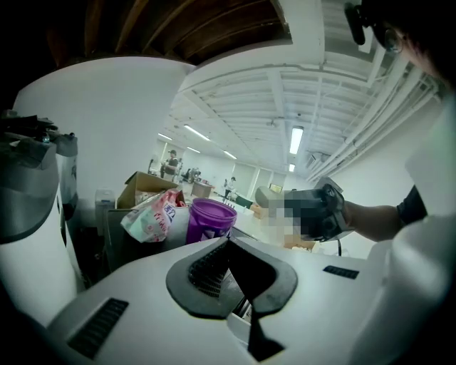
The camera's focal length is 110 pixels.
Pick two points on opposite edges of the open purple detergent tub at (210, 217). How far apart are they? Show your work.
Real span ≈ 13.7 cm
Edges: (189, 220), (233, 224)
Span in the image = √((233 − 189)² + (224 − 220)²) = 44 px
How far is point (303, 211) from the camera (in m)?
0.183
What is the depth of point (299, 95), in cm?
113.6
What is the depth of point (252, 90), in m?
1.411
